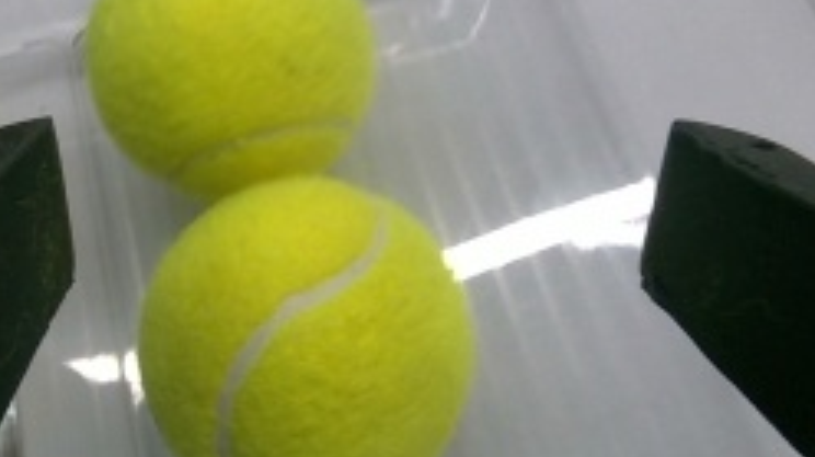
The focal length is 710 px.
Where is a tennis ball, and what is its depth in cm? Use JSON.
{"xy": [303, 333], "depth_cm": 12.7}
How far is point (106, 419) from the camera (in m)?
0.180
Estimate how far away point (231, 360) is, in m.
0.128
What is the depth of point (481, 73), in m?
0.211
